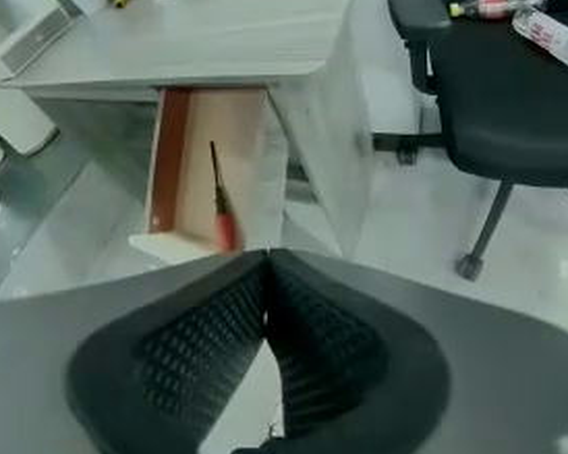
The camera sees the spot at <61, 42> at a depth of 60.9 cm.
The distance from the camera to the spot at <65, 224> is 103.7 cm.
Given the screwdriver at pixel <222, 193> and the spot at <316, 243>, the farther one from the lens is the spot at <316, 243>.
The spot at <83, 268> is at a depth of 114.8 cm.
